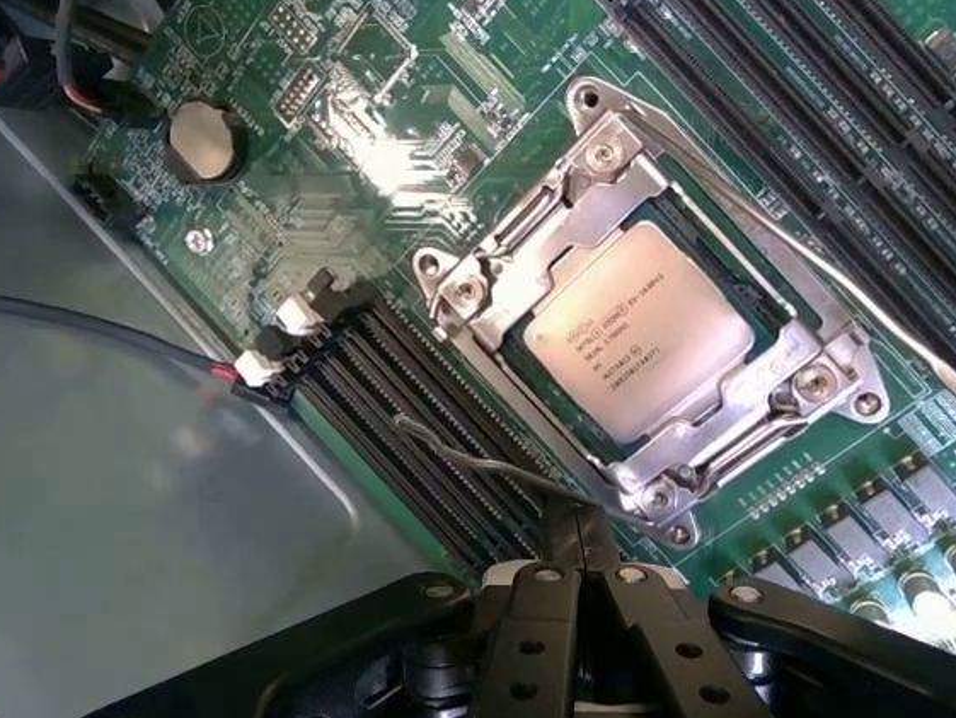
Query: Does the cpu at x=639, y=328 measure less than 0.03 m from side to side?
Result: no
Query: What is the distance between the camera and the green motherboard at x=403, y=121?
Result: 0.167 m
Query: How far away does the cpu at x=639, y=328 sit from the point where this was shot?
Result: 0.157 m
